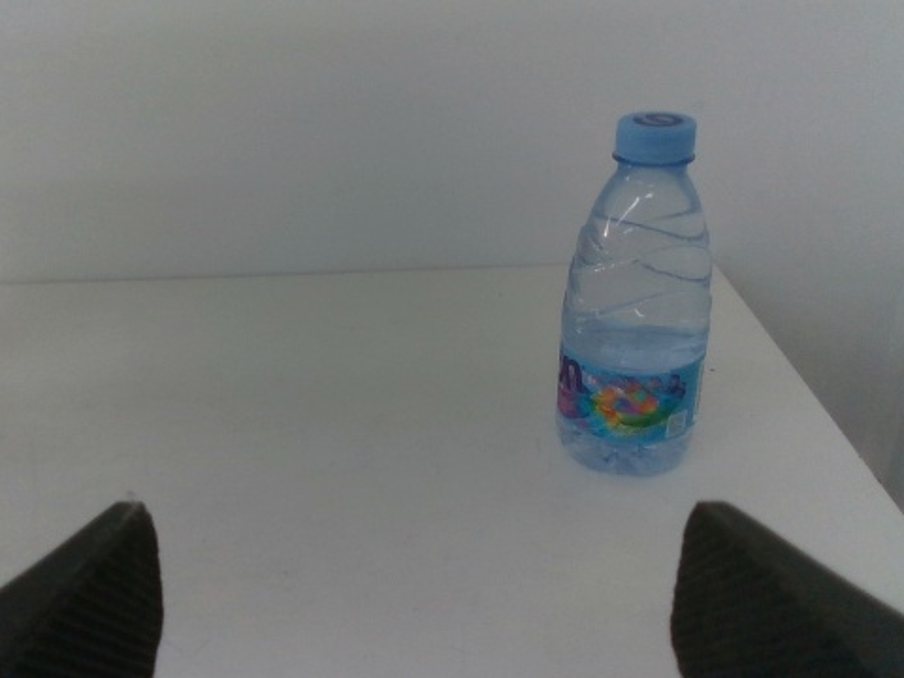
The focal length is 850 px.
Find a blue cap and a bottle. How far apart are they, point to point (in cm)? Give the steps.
Blue cap: pixel (656, 132), depth ≈ 33.2 cm
Bottle: pixel (639, 298), depth ≈ 36.2 cm
Offset across the image ≈ 6.3 cm
Depth offset = 36.2 - 33.2 = 3.0 cm
Straight-line distance = √(offset across the image² + depth offset²) = √(6.3² + 3.0²) = 7.0 cm
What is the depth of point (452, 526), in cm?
38.9
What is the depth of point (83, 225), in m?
0.65
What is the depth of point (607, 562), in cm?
36.6
